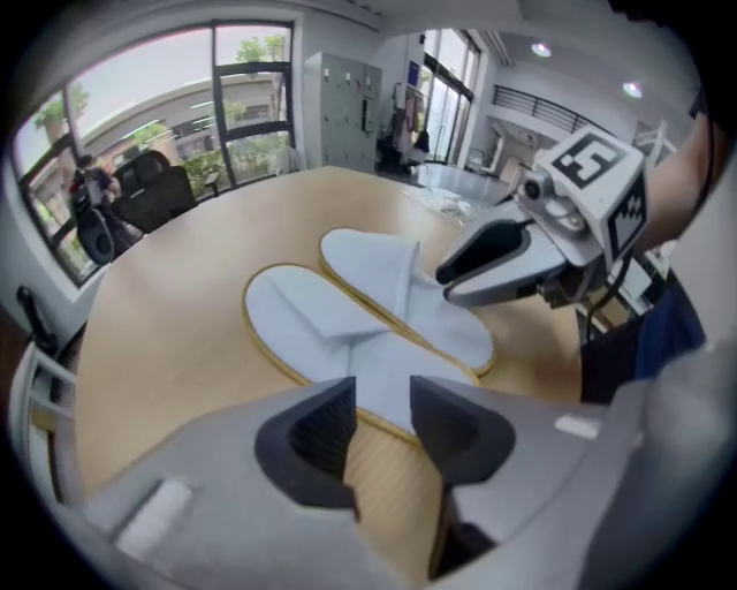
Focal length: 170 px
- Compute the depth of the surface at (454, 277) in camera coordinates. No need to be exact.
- 17 centimetres
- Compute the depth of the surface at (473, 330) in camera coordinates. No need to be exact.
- 18 centimetres
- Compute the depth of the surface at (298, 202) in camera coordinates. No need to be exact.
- 38 centimetres
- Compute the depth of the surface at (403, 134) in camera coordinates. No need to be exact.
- 221 centimetres
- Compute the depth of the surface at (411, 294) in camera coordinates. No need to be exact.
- 20 centimetres
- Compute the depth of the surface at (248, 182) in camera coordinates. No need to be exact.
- 171 centimetres
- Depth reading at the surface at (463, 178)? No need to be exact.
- 365 centimetres
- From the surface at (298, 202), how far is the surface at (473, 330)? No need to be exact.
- 45 centimetres
